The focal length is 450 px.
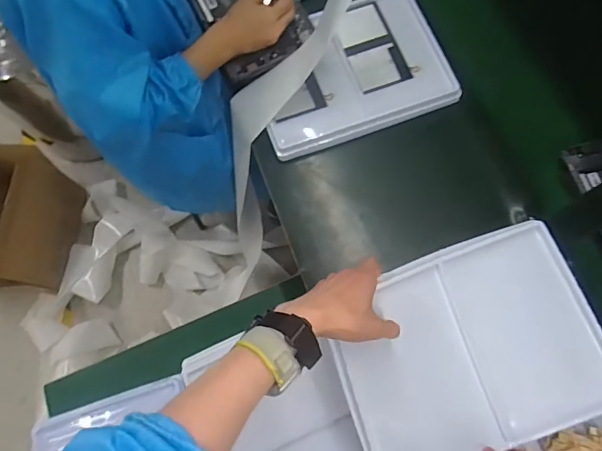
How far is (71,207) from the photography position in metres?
1.420

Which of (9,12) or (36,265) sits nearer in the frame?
(9,12)

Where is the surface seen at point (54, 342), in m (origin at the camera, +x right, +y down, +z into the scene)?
(-0.735, 0.349, 1.366)

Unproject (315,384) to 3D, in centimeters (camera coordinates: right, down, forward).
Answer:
(2.3, 24.7, 70.3)

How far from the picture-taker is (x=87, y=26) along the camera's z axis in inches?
22.11

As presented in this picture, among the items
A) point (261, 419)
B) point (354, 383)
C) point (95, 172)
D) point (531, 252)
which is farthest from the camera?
point (95, 172)

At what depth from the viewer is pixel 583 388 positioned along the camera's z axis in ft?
1.820

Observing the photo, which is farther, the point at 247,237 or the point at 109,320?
the point at 109,320

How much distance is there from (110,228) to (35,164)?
28.7 cm

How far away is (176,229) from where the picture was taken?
58.96 inches

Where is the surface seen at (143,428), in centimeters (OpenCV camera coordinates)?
(-11.5, 14.9, 33.6)

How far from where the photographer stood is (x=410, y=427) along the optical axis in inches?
21.25

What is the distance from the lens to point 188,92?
71.5cm

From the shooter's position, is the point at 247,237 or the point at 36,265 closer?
the point at 247,237

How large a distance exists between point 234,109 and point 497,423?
624 millimetres

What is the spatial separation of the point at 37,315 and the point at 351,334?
4.057 ft

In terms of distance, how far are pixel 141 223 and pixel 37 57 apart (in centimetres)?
88.9

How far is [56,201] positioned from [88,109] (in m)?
0.829

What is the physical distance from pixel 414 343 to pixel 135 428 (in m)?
0.338

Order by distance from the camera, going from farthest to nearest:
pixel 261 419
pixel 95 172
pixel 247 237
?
1. pixel 95 172
2. pixel 247 237
3. pixel 261 419

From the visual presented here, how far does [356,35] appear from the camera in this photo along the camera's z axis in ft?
2.569

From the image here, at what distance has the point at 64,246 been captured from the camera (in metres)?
1.404

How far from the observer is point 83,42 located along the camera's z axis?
576mm
